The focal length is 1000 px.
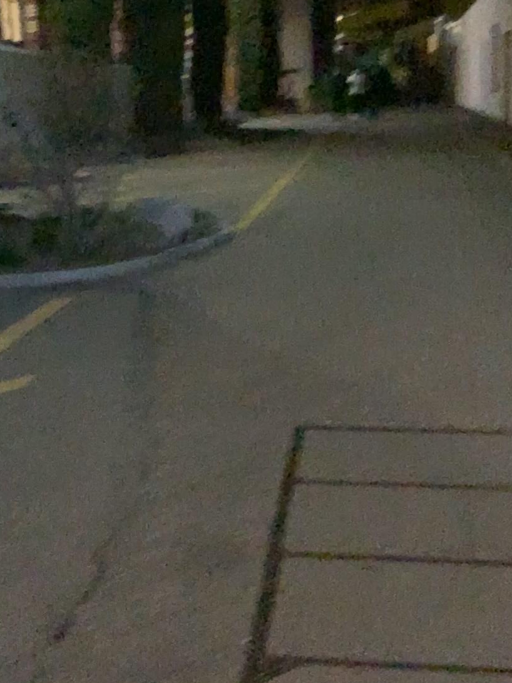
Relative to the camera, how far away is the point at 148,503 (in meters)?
3.39

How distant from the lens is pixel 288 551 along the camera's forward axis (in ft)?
9.96

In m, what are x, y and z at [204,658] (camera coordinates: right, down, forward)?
(-0.13, 0.78, 2.50)

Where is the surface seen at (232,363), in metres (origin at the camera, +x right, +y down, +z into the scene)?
(-0.11, 0.11, 4.86)

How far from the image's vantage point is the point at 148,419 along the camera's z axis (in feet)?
13.7

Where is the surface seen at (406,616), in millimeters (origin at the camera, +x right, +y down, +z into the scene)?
(398, 729, 2687)

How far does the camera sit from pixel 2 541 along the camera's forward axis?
10.3 ft

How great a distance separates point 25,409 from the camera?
14.2ft

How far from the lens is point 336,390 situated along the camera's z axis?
14.5 ft

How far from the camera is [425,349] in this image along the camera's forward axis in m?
4.93

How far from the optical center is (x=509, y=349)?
489 cm

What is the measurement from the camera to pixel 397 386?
14.6 feet
